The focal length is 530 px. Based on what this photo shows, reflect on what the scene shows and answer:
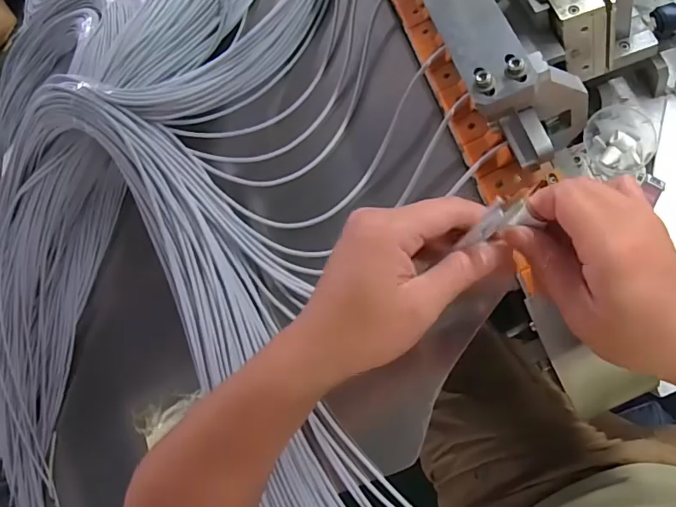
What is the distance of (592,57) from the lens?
33.9 centimetres

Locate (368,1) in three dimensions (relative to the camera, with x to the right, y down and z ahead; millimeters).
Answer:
(14, -233, 451)

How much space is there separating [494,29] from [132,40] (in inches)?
13.81

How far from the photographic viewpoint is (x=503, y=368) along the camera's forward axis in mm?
542

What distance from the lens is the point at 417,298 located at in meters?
0.26

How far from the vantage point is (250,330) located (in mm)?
410

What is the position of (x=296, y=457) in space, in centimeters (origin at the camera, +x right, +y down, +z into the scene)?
(-3.7, 14.9, 37.2)

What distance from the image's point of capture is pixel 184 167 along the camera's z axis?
41.8 cm

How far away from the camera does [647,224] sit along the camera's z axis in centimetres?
22.8

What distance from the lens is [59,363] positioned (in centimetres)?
50.0

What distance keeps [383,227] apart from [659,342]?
14.8cm

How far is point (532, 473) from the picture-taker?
0.46m

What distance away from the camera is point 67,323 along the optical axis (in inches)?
19.66

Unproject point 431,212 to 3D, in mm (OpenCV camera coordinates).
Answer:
(48, -21, 266)
